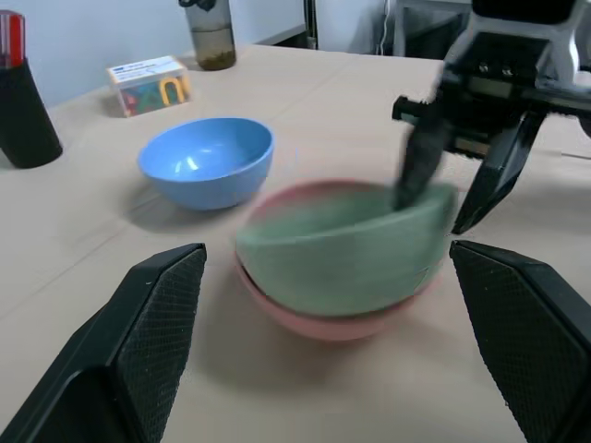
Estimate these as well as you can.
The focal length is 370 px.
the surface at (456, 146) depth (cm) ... 19
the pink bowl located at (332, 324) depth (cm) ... 20
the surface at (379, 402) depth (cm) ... 21
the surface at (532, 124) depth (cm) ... 17
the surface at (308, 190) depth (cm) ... 29
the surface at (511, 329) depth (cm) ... 7
